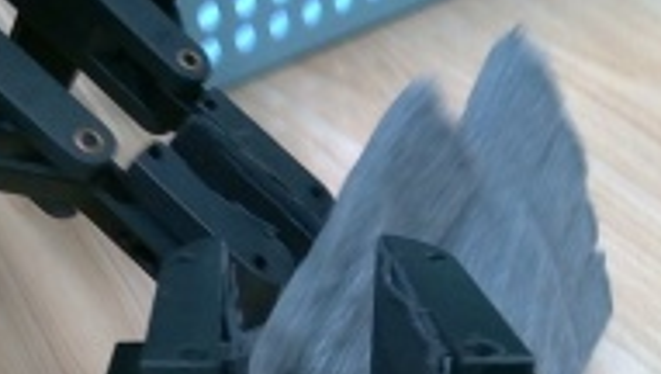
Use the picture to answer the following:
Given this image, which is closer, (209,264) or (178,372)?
(178,372)

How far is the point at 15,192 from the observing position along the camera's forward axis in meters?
0.136

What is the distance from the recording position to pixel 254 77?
29.8 cm

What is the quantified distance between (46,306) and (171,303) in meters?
0.159

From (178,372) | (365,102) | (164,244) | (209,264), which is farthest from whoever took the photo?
(365,102)

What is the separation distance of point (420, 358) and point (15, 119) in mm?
86

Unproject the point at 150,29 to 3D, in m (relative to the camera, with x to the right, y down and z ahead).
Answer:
(-0.036, -0.031, 0.149)

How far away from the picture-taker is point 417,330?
0.082 m

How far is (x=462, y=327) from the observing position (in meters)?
0.079

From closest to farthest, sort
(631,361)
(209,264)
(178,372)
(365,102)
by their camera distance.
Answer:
1. (178,372)
2. (209,264)
3. (631,361)
4. (365,102)

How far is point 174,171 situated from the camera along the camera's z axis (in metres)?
0.139

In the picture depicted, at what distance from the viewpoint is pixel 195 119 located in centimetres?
15.5

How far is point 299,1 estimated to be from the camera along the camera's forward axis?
0.283 meters

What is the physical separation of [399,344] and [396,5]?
0.251m

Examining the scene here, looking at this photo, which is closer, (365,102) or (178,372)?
(178,372)

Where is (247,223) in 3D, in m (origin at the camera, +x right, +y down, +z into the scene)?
(-0.017, 0.007, 0.147)

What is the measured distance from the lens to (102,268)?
233 millimetres

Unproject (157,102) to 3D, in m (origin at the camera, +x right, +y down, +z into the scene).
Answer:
(-0.036, -0.018, 0.155)

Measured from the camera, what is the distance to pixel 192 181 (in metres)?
0.141

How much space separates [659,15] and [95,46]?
267 mm

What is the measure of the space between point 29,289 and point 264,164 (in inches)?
4.39

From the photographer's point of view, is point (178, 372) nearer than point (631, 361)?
Yes

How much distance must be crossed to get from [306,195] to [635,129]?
0.178 meters
